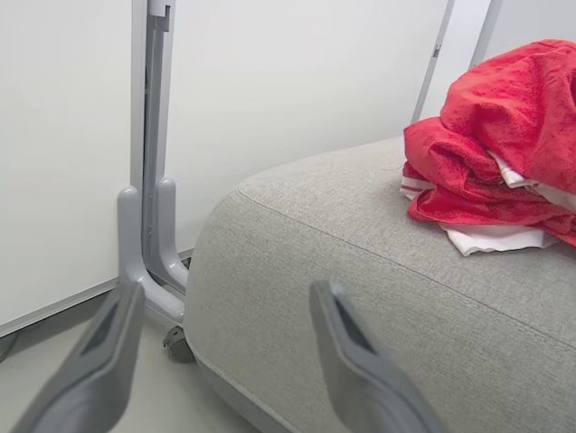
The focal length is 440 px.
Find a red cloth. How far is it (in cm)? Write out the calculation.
Pixel: (571, 138)
Edge pixels: (526, 224), (572, 42)
Span in the image = √((572 − 526)² + (224 − 42)²) = 188 px
Physical span ≈ 14.6 cm
Distance = focal length × physical span ÷ span in the image = 440 × 14.6 ÷ 188 = 34.2 cm
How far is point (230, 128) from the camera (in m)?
0.840
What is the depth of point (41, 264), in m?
0.650
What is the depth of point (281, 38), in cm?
83.1
